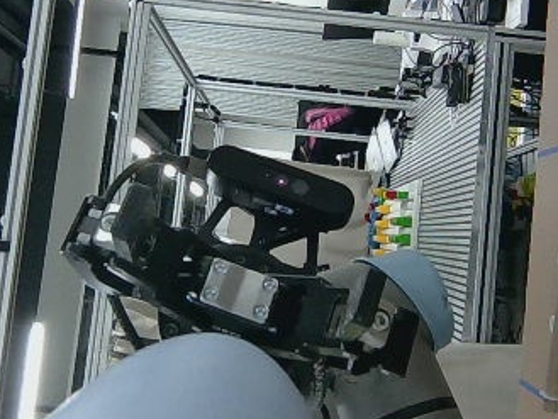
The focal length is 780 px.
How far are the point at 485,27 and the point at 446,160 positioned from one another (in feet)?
1.538

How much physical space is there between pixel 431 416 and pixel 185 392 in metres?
0.372

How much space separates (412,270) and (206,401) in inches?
15.84

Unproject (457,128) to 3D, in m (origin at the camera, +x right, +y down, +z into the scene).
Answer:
(0.516, -0.237, 2.260)

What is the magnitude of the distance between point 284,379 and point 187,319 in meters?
0.256

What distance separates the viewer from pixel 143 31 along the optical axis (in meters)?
2.117

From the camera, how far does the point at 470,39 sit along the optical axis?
2126 mm

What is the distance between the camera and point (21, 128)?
139.5cm

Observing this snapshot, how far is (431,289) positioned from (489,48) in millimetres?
1591

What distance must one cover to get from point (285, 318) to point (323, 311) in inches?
0.77

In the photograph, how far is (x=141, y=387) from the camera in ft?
0.491

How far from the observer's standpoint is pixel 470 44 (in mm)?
2162

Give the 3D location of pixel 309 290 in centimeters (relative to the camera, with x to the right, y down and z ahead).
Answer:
(1.5, 4.0, 39.4)

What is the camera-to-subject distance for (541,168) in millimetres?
1375

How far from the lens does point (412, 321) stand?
1.253 ft

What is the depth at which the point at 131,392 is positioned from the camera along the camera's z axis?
0.485 feet

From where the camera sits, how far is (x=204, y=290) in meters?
0.411

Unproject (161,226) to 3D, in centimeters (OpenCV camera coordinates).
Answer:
(-6.5, 0.9, 43.5)
